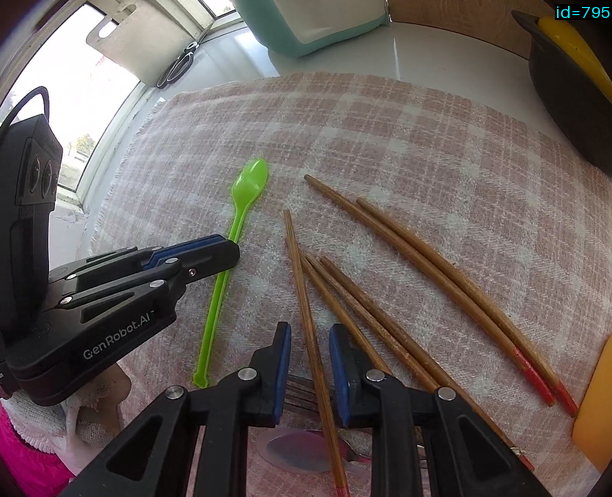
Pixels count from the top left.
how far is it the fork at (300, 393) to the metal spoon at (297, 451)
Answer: 0.045 m
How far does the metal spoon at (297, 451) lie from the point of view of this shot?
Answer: 0.111 m
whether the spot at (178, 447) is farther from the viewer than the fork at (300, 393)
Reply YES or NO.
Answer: NO
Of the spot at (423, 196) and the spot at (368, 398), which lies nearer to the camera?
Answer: the spot at (368, 398)
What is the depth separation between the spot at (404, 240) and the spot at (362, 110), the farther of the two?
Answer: 0.030 m
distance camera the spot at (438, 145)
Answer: 0.126 m
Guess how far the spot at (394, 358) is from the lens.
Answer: 0.110 m
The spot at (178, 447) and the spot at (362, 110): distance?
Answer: 0.204 m
